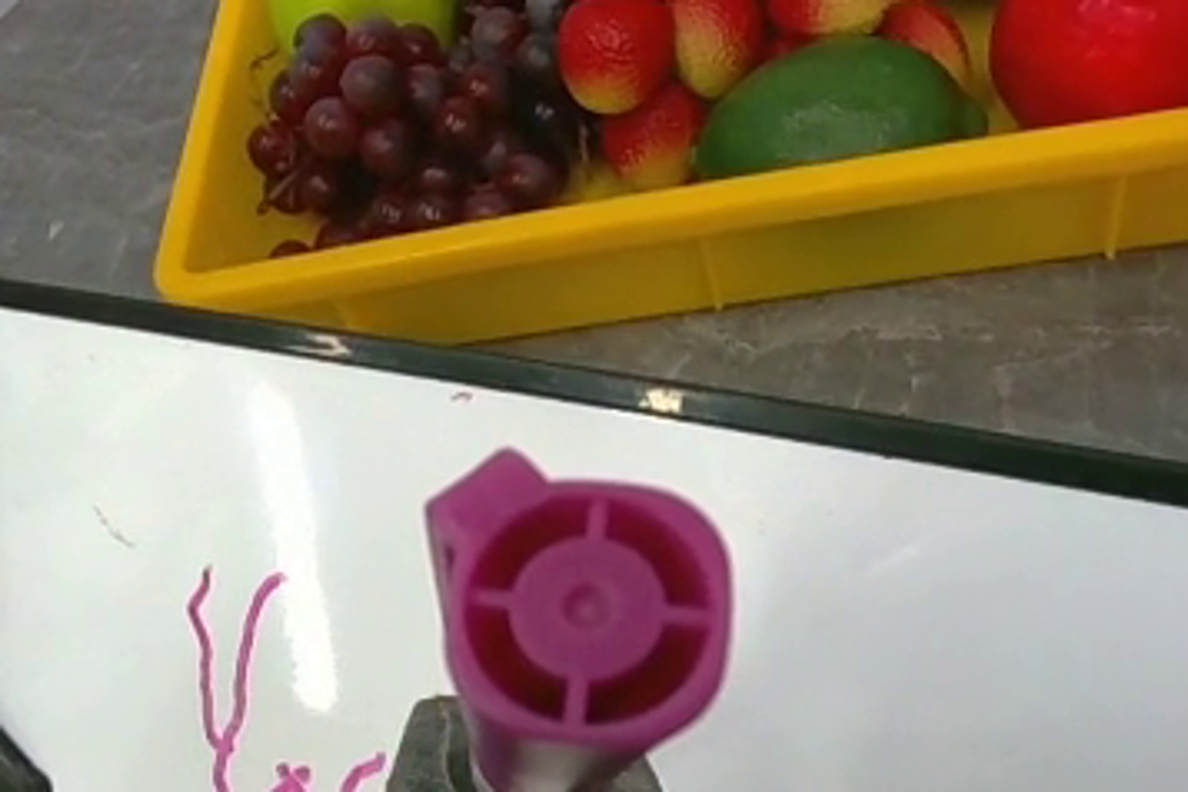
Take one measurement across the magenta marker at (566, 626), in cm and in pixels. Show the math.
Physical span ≈ 1.4 cm
Endpoints: (448, 644), (731, 603)
Apparent span = sqrt((731 - 448)^2 + (644 - 603)^2) = 286 px
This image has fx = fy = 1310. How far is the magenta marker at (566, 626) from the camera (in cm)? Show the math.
Depth = focal length * physical span / apparent span = 1310 * 1.4 / 286 = 6.4 cm
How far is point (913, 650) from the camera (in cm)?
18.5
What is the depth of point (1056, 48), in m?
0.39
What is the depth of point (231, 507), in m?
0.24
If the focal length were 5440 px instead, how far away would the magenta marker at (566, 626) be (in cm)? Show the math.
Depth = focal length * physical span / apparent span = 5440 * 1.4 / 286 = 26.6 cm
